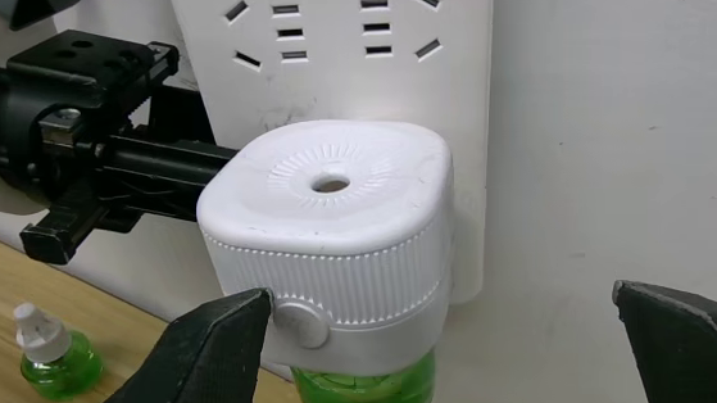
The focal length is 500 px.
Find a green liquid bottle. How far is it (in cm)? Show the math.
Location: (60, 365)
Opposite edges: (16, 338), (94, 383)
Span in pixels = sqrt((94 - 16)^2 + (383 - 338)^2) = 90 px
Actual span: about 6.1 cm
Distance = focal length * actual span / span in pixels = 500 * 6.1 / 90 = 33.9 cm
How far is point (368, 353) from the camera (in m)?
0.12
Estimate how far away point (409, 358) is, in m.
0.13
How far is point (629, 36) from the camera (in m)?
0.16
